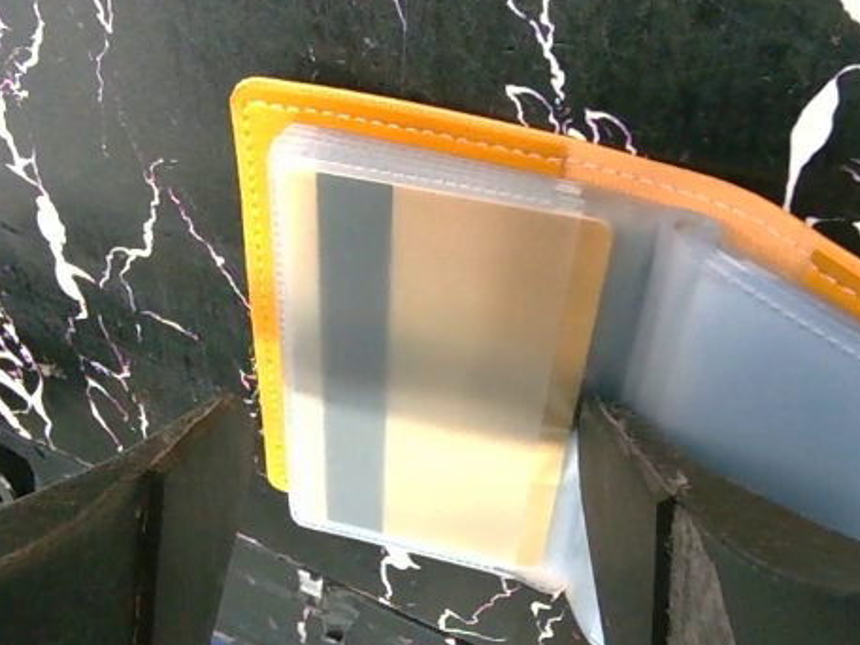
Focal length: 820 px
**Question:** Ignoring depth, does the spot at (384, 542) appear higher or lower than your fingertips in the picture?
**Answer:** lower

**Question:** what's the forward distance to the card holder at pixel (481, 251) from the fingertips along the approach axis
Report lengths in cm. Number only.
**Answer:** 1.0

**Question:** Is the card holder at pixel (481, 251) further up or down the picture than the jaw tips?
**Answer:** up

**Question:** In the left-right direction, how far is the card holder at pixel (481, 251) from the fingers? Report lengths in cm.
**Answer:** right: 1.3

